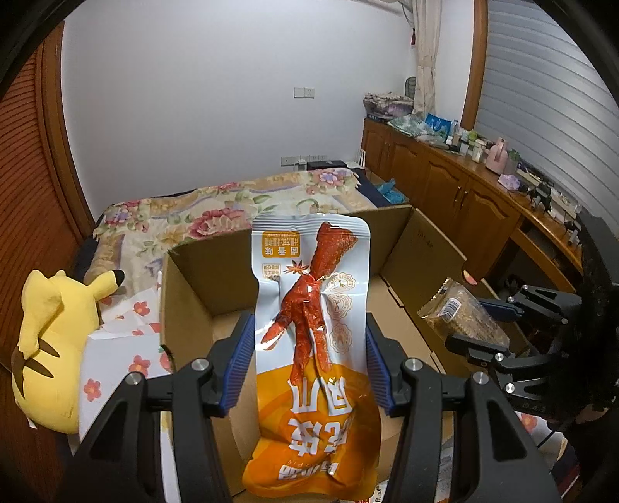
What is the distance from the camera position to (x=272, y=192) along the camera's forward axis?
3.653 ft

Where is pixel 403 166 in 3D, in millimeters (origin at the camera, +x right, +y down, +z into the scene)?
(720, -682, 1603)

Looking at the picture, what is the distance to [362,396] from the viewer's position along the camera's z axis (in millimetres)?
94

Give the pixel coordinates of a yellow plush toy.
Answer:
[50, 340]

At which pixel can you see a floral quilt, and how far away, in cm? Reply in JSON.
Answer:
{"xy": [216, 209], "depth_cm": 99.4}

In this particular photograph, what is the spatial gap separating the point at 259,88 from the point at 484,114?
67.02 inches

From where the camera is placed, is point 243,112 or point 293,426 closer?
point 293,426

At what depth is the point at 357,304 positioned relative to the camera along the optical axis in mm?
112

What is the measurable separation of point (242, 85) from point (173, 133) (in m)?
0.624

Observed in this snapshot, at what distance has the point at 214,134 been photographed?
5.050ft

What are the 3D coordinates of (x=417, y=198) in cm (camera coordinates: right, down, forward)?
(79.0, -42.4, 155.7)

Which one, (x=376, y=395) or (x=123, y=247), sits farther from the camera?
(x=123, y=247)

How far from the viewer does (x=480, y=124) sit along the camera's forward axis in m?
1.215

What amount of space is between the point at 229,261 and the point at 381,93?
2.199 m

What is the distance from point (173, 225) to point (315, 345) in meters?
1.004

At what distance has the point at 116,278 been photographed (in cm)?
51.7

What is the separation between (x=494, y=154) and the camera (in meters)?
1.035

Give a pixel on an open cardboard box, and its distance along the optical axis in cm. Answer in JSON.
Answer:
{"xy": [194, 305], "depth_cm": 23.6}

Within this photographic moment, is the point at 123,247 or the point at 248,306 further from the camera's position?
the point at 123,247

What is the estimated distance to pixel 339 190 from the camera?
1189 mm
